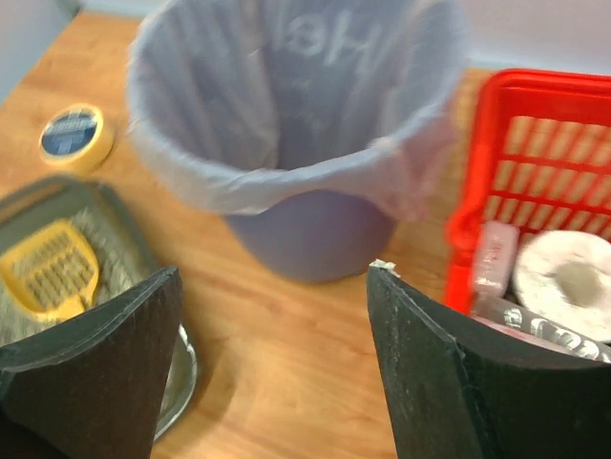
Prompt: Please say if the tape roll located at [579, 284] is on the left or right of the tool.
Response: right

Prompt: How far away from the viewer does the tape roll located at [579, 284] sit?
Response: approximately 34.2 cm

